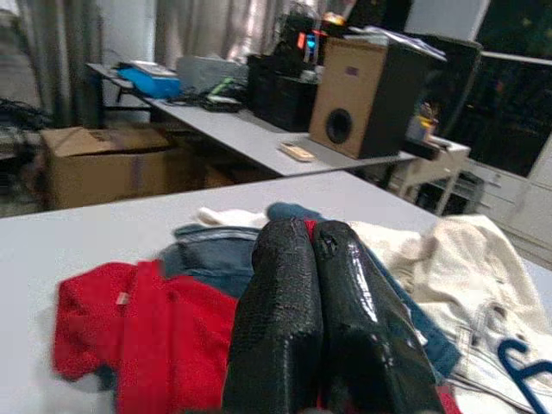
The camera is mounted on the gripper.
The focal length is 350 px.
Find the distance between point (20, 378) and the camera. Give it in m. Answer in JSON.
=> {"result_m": 0.297}
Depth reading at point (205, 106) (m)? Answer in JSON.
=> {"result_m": 1.287}
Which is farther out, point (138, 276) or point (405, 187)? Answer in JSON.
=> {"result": "point (405, 187)"}
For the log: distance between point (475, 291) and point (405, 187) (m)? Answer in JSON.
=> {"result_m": 1.033}
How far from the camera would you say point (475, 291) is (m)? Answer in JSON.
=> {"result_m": 0.386}
